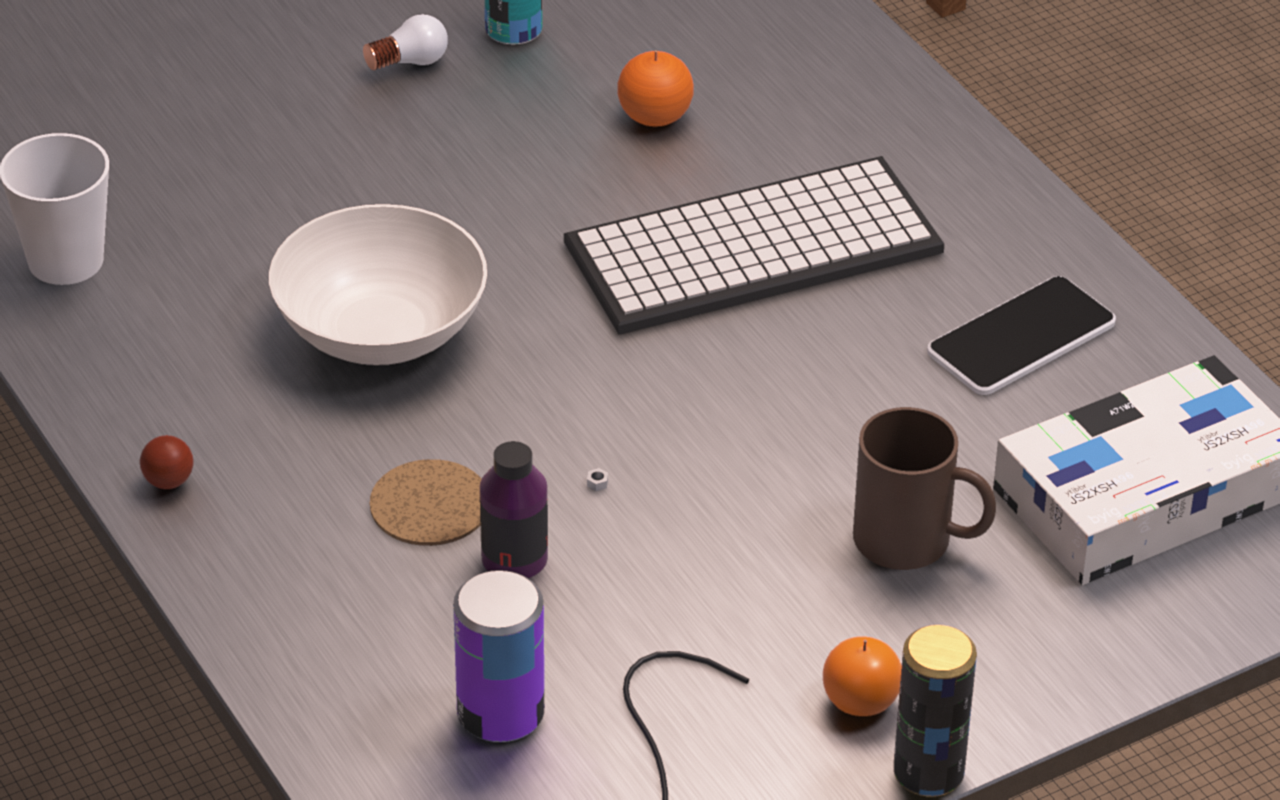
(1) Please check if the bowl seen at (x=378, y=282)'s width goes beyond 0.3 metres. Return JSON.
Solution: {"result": false}
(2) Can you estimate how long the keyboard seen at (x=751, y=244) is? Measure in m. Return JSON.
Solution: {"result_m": 0.30}
